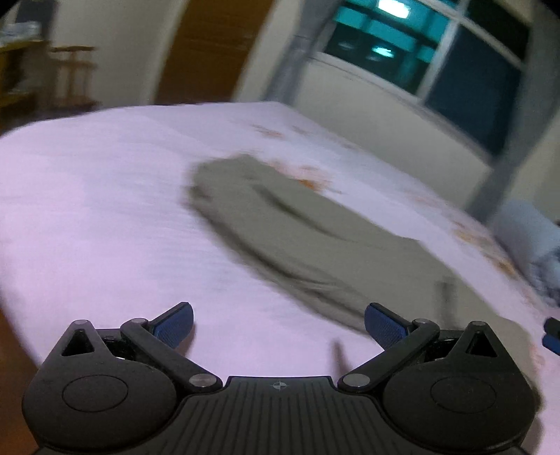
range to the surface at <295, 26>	1.3 m.
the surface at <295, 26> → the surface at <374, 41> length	0.6 m.
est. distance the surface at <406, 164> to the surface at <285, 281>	1.8 m.
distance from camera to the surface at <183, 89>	1.8 m.
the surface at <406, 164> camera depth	1.7 m.
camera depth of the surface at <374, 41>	1.4 m.
